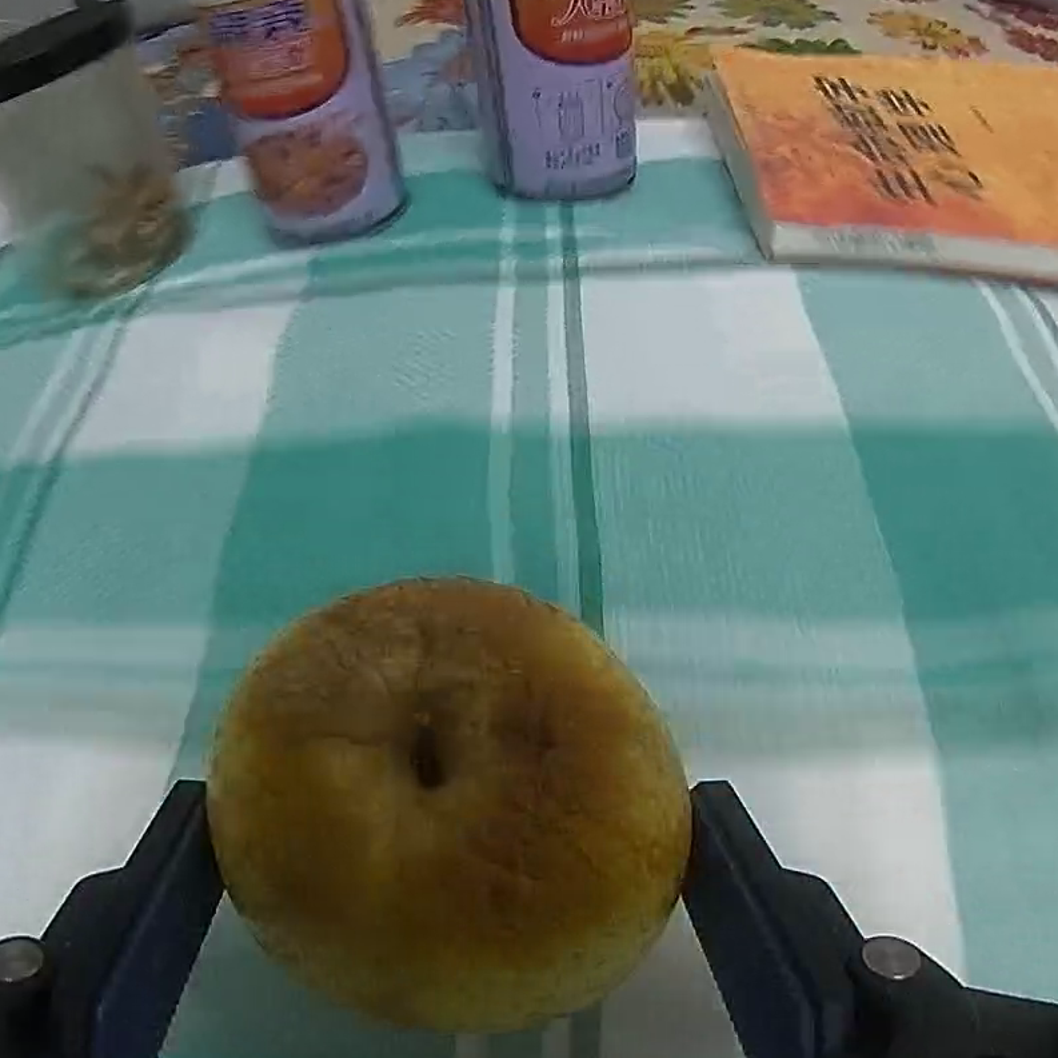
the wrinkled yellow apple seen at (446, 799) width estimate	5.7 centimetres
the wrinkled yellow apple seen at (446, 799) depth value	8.5 centimetres
